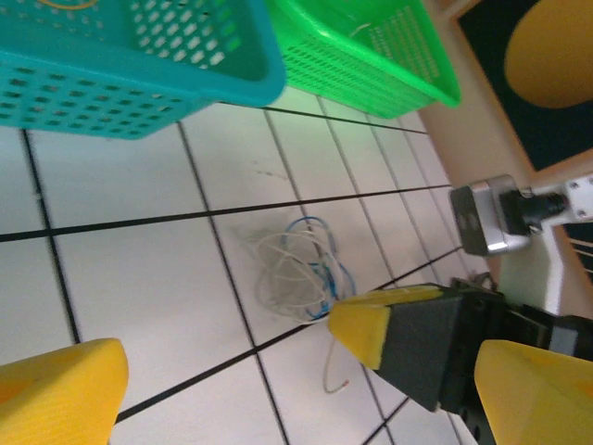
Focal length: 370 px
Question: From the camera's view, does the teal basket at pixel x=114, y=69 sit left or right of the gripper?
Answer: left

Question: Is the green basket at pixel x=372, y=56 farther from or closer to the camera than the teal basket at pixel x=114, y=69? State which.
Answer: farther

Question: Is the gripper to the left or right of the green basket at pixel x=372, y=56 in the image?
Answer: left

